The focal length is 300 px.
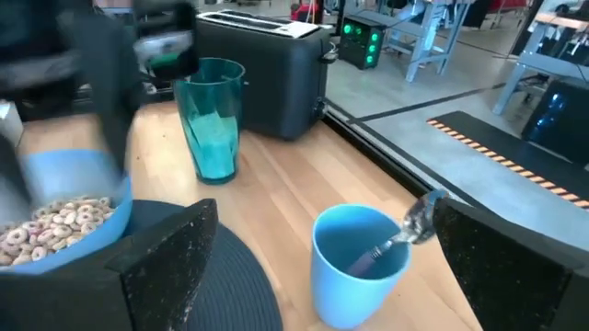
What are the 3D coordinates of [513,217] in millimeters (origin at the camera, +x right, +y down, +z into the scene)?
(1205, 297, 1616)

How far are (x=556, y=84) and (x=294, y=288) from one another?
275.3 cm

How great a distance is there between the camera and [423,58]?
10.344 ft

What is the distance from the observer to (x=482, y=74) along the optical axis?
3494 mm

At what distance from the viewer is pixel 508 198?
174.1 cm

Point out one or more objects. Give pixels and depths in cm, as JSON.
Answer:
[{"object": "spoon", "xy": [405, 230], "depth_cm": 23.0}, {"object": "blue cup", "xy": [354, 267], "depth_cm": 26.1}]

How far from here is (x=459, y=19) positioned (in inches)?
122.04

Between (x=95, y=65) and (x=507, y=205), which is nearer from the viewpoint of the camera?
(x=95, y=65)

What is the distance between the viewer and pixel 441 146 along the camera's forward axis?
2.157 meters

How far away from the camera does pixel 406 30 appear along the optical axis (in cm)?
310.5

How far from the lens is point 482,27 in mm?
5326

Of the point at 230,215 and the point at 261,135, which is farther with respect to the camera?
the point at 261,135

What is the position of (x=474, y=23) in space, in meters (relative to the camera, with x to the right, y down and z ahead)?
(3.041, -2.346, 4.967)

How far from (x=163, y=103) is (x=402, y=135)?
1.960m

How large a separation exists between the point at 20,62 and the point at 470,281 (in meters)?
0.220

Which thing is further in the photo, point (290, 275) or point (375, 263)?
point (290, 275)

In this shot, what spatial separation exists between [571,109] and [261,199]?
8.713ft

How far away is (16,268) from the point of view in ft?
0.779
